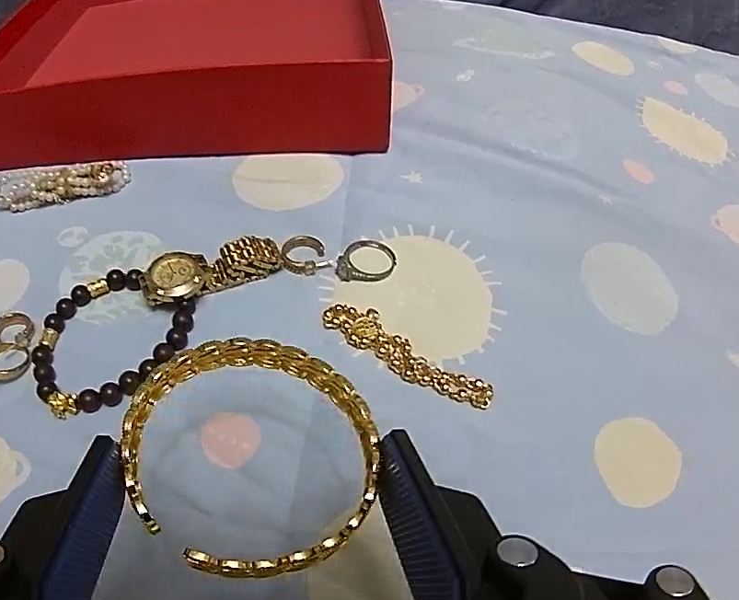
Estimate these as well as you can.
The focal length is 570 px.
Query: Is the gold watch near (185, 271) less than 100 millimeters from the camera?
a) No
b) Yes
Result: a)
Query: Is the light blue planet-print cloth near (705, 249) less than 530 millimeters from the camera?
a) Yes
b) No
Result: a)
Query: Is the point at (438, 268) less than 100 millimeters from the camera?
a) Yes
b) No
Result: b)
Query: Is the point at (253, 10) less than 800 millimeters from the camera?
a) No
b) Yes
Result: b)
